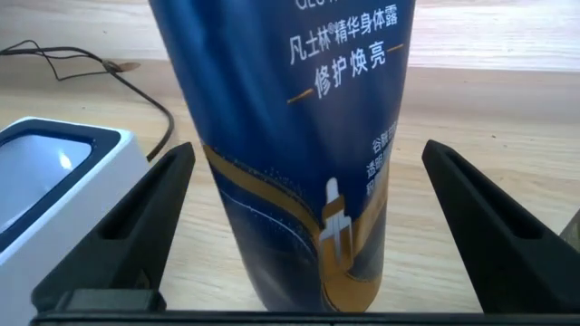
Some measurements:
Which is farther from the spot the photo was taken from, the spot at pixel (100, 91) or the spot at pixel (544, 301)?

Farther: the spot at pixel (100, 91)

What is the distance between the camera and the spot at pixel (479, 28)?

I'd estimate 13.2 inches.

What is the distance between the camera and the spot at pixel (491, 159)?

Roughly 9.1 inches from the viewpoint.

